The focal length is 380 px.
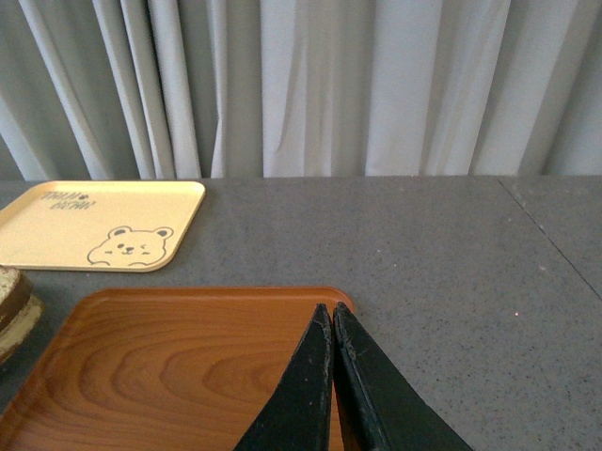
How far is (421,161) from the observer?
64.7 cm

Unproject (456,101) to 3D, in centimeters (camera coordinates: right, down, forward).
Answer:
(23.8, -19.7, 57.1)

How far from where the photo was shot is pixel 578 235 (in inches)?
20.69

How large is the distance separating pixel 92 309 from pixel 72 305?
0.029 meters

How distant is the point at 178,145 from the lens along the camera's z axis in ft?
2.102

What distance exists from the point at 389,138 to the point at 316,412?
600 millimetres

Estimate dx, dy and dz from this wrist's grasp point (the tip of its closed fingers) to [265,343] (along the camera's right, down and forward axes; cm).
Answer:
(-4.4, 9.2, 27.7)

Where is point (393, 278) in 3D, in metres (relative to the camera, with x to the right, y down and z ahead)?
(0.112, 0.059, 0.457)

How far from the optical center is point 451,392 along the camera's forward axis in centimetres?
33.4

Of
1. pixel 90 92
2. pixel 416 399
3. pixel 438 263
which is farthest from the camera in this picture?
pixel 90 92

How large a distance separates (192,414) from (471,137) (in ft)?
1.845

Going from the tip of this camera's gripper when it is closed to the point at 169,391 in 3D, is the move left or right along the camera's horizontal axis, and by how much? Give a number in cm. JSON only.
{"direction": "left", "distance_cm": 12.7}

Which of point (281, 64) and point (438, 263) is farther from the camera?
point (281, 64)

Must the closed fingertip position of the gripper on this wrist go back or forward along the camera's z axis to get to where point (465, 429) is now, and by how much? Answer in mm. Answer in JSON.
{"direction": "forward", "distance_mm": 205}

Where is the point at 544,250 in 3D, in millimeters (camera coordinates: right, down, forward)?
(325, 27, 497)

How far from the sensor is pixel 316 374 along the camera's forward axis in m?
0.071

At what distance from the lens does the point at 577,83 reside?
0.608 m

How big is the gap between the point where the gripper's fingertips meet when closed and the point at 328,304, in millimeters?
321

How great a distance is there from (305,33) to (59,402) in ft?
1.692

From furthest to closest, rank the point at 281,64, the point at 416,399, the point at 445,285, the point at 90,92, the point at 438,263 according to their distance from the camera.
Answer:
the point at 90,92
the point at 281,64
the point at 438,263
the point at 445,285
the point at 416,399

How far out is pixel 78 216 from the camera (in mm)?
581

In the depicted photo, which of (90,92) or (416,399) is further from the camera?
(90,92)

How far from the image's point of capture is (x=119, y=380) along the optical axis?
346 millimetres

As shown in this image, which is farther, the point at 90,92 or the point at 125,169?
the point at 125,169

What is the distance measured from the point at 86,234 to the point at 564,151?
0.808 m

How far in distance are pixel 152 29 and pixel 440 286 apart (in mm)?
540

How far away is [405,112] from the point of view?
1.917 feet
